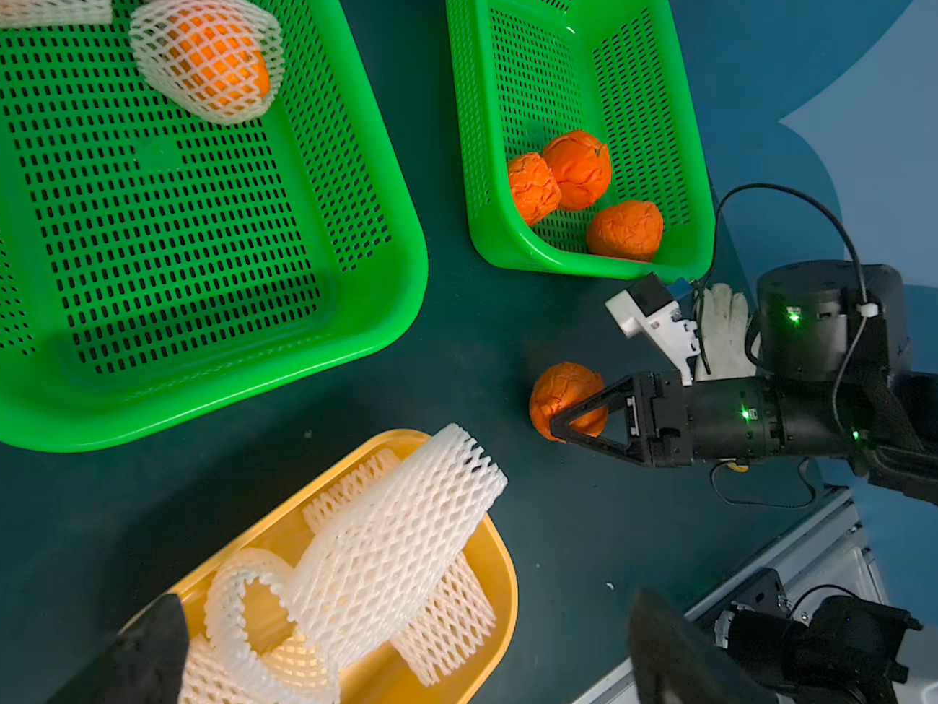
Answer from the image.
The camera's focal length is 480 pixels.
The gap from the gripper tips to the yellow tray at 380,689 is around 30.7 centimetres.
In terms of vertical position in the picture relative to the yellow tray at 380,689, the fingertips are further up.
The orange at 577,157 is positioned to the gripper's right.
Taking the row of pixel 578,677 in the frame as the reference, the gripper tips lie above it.
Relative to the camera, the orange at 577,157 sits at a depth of 45.1 centimetres.
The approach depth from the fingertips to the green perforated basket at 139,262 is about 24.9 centimetres.
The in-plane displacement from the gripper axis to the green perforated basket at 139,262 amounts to 18.2 centimetres left and 2.9 centimetres down.
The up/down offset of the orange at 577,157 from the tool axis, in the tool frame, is 1.0 centimetres up.
